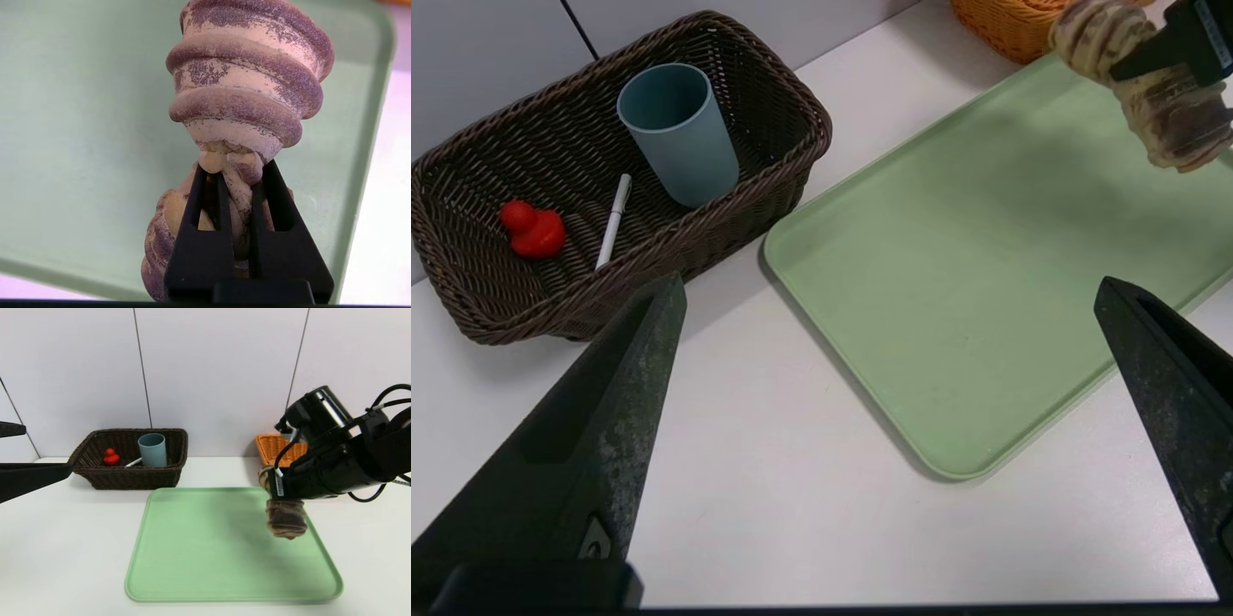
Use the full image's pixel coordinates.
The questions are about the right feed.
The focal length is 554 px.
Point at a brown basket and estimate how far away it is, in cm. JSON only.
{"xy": [774, 183], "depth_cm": 39.9}
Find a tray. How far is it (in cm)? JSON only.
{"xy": [988, 282], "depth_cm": 44.7}
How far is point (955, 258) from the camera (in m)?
0.46
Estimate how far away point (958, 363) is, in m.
0.42
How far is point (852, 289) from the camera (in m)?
0.46
